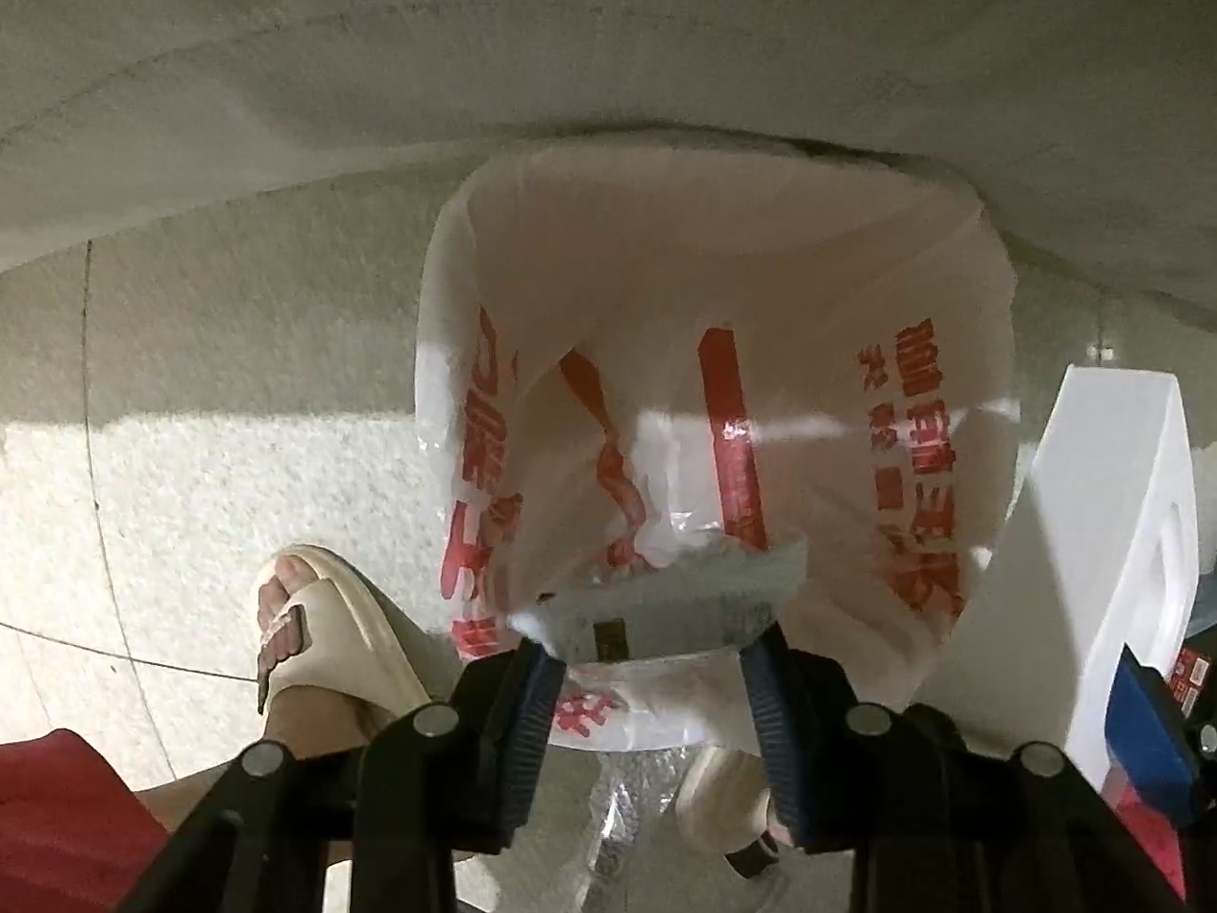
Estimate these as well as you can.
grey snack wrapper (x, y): (669,613)
